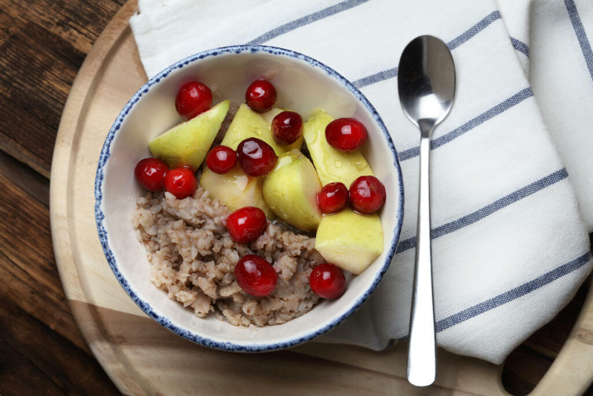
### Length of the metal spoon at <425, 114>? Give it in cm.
18.8 centimetres

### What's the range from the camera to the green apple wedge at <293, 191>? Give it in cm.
37.5 centimetres

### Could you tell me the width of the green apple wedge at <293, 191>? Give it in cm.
2.8 centimetres

